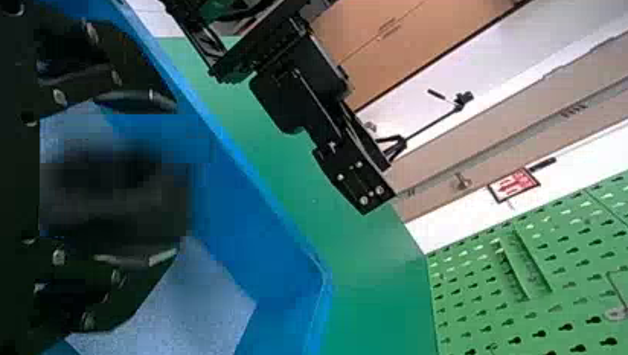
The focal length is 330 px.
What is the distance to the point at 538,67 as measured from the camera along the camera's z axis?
7.150 feet

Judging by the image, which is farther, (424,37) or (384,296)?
(424,37)

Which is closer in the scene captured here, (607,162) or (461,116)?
(607,162)

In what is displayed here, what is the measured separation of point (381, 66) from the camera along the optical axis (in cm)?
265.3

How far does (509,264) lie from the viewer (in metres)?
0.878

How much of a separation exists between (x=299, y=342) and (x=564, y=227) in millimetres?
897

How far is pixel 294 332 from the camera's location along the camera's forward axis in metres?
0.290

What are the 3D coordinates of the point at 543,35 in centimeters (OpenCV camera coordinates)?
(153.5, -95.0, 217.3)

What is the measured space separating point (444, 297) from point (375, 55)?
2157mm

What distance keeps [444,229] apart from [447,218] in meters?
0.079

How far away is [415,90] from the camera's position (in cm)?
270.4

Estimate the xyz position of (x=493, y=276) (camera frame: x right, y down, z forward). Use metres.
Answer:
(0.483, 0.268, 0.879)

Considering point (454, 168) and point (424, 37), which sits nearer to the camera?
point (454, 168)

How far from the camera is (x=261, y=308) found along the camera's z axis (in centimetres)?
35.4

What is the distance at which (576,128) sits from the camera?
139.7 cm

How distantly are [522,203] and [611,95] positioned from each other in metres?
0.777

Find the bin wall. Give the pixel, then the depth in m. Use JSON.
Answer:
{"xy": [241, 214], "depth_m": 0.323}

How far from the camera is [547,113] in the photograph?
1.658 metres
